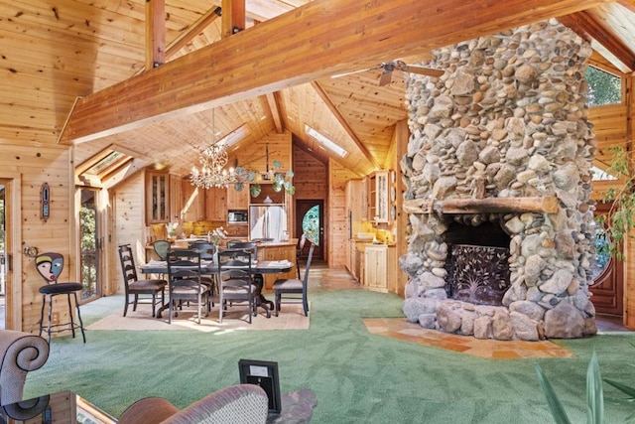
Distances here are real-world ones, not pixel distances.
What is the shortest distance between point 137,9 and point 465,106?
152 inches

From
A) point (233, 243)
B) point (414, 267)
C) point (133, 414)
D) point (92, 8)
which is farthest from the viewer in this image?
point (233, 243)

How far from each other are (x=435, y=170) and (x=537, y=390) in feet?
9.62

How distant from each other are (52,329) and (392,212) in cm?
562

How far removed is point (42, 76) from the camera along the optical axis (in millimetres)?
4523

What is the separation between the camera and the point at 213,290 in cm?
708

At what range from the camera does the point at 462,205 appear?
17.1 feet

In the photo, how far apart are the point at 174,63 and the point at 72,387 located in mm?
2842

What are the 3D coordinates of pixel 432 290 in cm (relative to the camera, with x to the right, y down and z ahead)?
(151, 104, 561)

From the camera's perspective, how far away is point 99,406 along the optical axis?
10.3 ft

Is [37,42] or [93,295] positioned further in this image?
[93,295]

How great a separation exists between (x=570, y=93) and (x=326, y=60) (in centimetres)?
372

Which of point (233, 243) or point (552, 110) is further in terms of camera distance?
point (233, 243)

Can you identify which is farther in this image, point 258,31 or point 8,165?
point 8,165

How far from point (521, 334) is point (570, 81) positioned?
295 centimetres

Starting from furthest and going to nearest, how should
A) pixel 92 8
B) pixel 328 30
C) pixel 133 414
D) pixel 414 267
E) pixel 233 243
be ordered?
pixel 233 243 > pixel 414 267 > pixel 92 8 > pixel 328 30 > pixel 133 414

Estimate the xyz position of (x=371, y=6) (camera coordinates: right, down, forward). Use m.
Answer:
(0.30, -1.14, 2.36)

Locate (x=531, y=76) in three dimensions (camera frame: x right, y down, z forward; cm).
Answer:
(246, -155, 488)

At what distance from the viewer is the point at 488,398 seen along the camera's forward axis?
10.8ft

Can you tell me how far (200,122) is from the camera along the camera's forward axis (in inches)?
295

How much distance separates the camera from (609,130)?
585 centimetres

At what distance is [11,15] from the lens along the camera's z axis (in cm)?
384

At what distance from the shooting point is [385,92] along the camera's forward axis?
6340mm
